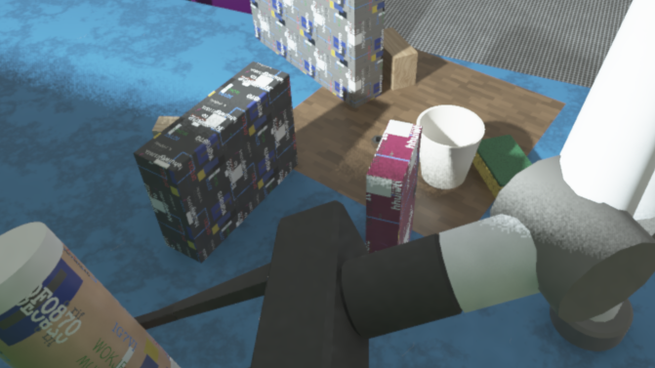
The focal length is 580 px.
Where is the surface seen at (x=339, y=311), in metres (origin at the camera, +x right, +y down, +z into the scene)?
(0.007, 0.072, 0.330)

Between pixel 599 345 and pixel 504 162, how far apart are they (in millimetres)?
281

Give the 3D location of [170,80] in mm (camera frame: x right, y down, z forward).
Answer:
(-269, -178, 1021)

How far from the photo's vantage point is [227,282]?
423mm

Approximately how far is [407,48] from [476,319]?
0.487 meters

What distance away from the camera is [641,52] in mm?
305

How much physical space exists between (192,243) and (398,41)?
49.7 cm

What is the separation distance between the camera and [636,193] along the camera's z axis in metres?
0.302

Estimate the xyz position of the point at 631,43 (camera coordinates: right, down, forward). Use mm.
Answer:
(167, -78, 311)

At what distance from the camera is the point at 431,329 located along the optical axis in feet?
2.141

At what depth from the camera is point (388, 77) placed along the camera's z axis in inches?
38.63

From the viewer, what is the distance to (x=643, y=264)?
0.296 m

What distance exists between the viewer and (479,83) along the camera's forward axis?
3.245 ft

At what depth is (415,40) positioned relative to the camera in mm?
2816

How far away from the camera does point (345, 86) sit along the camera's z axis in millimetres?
939
